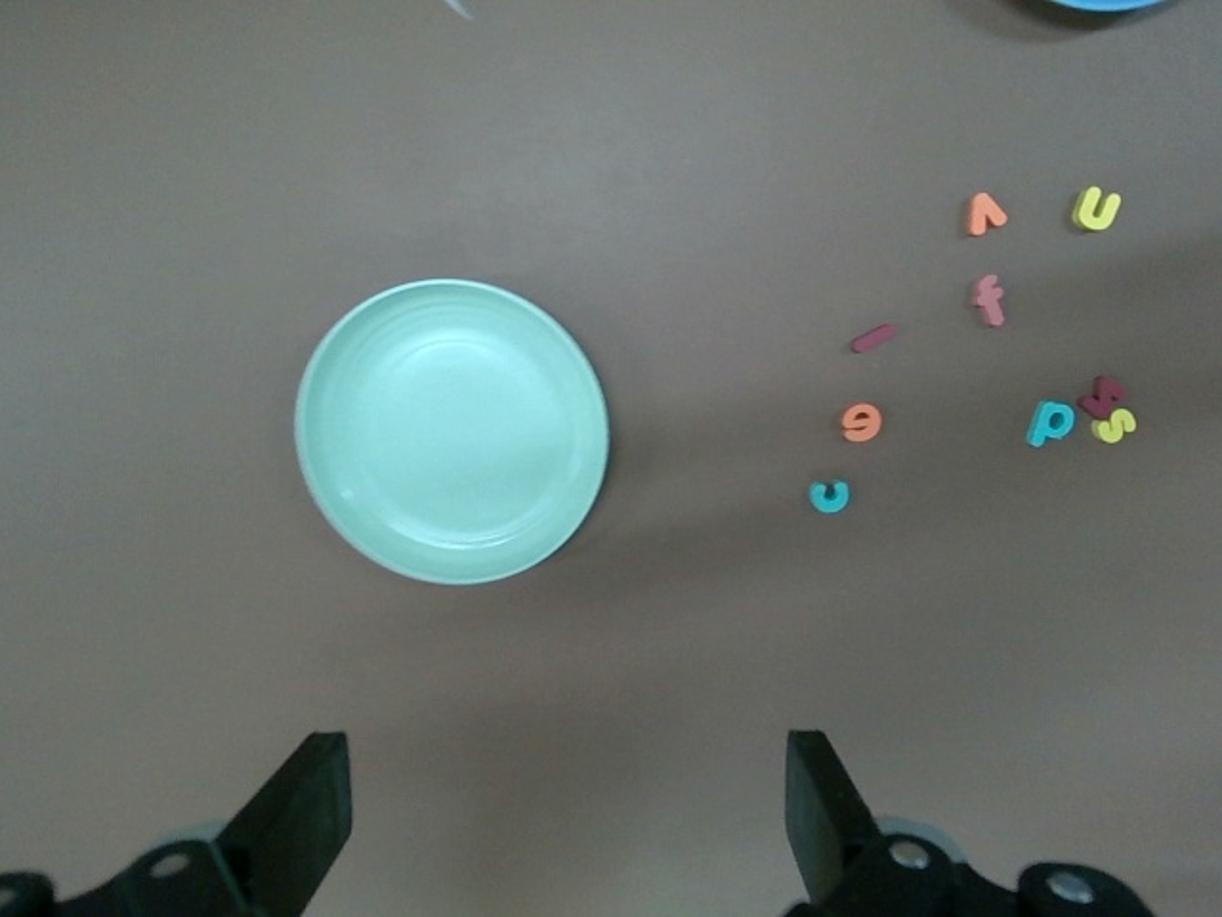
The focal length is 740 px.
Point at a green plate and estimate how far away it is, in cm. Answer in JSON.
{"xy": [455, 438], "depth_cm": 48.9}
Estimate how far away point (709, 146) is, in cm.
46.0
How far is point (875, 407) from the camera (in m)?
0.498
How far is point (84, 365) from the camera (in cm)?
48.0
